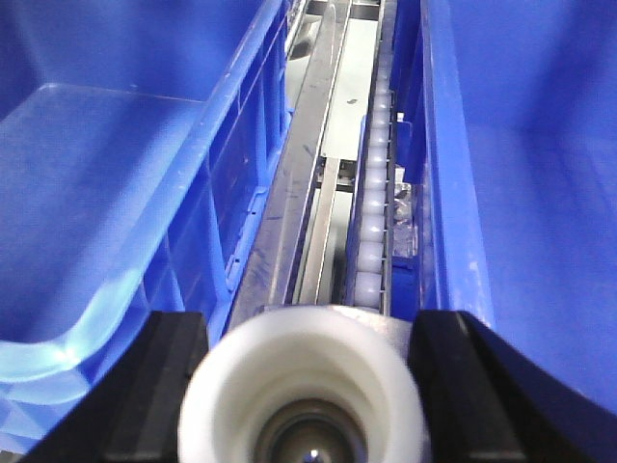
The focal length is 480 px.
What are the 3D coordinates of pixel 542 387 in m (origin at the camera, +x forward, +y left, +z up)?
(0.077, -0.037, -0.027)

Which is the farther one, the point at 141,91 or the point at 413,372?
the point at 141,91

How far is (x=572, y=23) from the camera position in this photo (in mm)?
436

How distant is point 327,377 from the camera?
0.097 metres

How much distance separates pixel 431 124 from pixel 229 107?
5.00 inches

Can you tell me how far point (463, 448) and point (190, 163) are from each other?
206 millimetres

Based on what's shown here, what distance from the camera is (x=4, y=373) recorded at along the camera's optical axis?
0.149m

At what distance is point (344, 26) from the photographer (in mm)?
746

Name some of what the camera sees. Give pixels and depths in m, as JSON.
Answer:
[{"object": "roller track", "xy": [371, 221], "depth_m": 0.465}]

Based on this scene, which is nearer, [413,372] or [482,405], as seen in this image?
[482,405]

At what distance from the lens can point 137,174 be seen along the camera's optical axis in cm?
49.0

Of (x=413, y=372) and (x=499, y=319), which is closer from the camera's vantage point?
(x=413, y=372)

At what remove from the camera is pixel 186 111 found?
0.558m

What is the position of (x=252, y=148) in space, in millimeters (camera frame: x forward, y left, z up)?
(422, 50, 60)

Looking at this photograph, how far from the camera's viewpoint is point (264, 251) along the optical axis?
0.388m

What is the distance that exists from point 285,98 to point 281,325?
49.2 centimetres

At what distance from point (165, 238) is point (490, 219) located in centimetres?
33.3

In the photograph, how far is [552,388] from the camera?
0.252 ft
